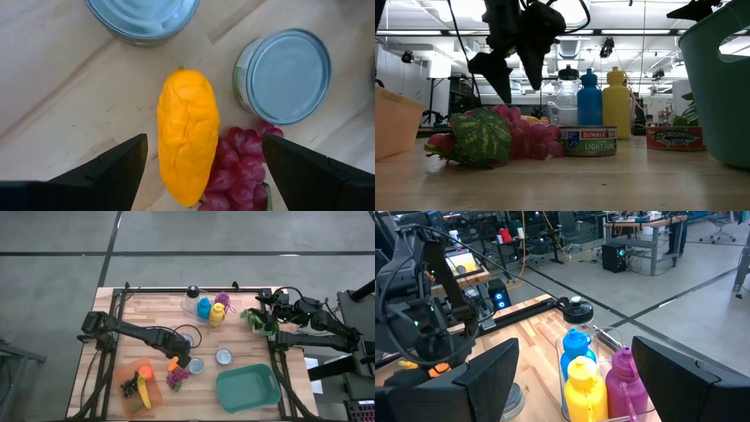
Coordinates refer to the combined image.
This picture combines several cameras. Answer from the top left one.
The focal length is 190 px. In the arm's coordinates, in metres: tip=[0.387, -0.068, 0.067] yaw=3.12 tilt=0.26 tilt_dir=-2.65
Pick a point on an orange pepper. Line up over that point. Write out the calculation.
Orange pepper: pixel (187, 140)
Going straight down, the gripper lands at: (193, 124)
Error right in the image ~ -0.005 m
Error up in the image ~ -0.012 m
Image right, in the arm's axes = (cos(yaw), sin(yaw)) = (cos(3.12), sin(3.12)) = (-1.000, 0.022)
Image up, in the arm's axes = (-sin(yaw), cos(yaw)) = (-0.022, -1.000)
Move = error right * image right + error up * image up = -0.005 * (-1.000, 0.022) + (-0.012) * (-0.022, -1.000) = (0.005, 0.012) m
Goal = tip + move = (0.387, -0.068) + (0.005, 0.012) = (0.392, -0.056) m
Distance to move = sqrt(0.005**2 + 0.012**2) = 0.013 m
Lined up before the move (within 0.02 m)? 0.013 < 0.02, so yes
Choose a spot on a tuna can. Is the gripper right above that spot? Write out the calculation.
Tuna can: pixel (285, 76)
Going straight down, the gripper lands at: (193, 124)
Error right in the image ~ 0.088 m
Error up in the image ~ 0.032 m
Image right, in the arm's axes = (cos(yaw), sin(yaw)) = (cos(3.12), sin(3.12)) = (-1.000, 0.022)
Image up, in the arm's axes = (-sin(yaw), cos(yaw)) = (-0.022, -1.000)
Move = error right * image right + error up * image up = 0.088 * (-1.000, 0.022) + 0.032 * (-0.022, -1.000) = (-0.089, -0.030) m
Goal = tip + move = (0.387, -0.068) + (-0.089, -0.030) = (0.298, -0.098) m
Distance to move = sqrt((-0.089)**2 + (-0.030)**2) = 0.094 m
Lined up (within 0.02 m)? 0.094 >= 0.02, so no
